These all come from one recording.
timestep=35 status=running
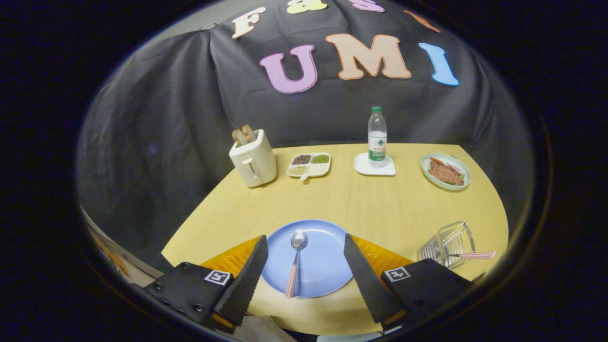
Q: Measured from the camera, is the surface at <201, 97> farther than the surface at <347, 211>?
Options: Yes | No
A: Yes
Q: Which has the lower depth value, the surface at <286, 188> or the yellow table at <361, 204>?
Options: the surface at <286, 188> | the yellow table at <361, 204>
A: the yellow table at <361, 204>
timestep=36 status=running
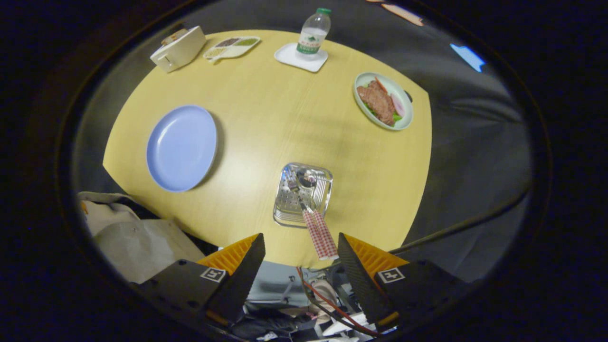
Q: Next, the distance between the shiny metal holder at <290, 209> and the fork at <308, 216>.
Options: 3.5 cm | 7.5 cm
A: 7.5 cm
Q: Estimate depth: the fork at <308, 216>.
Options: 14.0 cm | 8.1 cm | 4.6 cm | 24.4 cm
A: 24.4 cm
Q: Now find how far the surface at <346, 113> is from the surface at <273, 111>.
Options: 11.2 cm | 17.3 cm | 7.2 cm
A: 17.3 cm
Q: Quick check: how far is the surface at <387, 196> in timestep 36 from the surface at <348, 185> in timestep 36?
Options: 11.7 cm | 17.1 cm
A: 11.7 cm
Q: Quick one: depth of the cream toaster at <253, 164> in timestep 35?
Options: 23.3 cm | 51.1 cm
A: 51.1 cm
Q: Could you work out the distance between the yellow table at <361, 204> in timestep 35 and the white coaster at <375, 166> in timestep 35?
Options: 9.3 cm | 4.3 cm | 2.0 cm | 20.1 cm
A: 20.1 cm
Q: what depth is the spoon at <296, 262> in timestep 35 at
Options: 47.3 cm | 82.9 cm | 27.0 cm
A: 27.0 cm
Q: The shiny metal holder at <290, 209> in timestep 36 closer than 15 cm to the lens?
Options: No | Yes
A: No
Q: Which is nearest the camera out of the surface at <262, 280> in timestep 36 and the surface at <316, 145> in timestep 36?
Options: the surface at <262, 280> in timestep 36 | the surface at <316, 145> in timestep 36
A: the surface at <316, 145> in timestep 36
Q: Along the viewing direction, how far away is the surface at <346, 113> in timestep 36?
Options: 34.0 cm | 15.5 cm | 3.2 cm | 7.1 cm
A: 34.0 cm
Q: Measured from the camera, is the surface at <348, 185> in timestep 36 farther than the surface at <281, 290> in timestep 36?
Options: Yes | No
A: No
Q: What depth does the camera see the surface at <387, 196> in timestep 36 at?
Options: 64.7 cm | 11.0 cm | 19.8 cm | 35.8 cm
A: 35.8 cm
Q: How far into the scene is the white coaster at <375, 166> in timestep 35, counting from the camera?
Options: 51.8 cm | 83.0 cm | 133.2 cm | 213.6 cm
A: 51.8 cm
